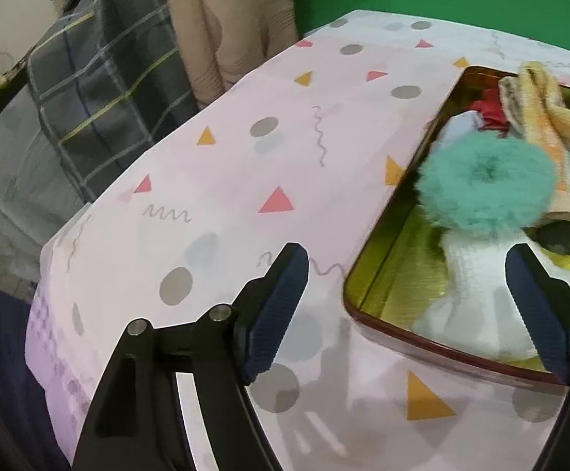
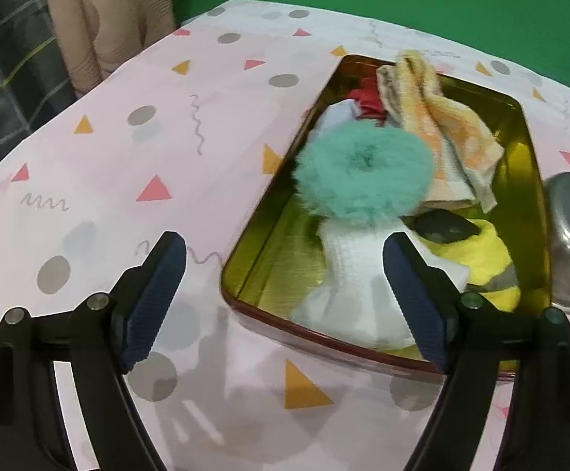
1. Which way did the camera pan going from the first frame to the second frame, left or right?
Right.
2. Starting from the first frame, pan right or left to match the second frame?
Right.
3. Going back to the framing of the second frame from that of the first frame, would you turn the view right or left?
Right.
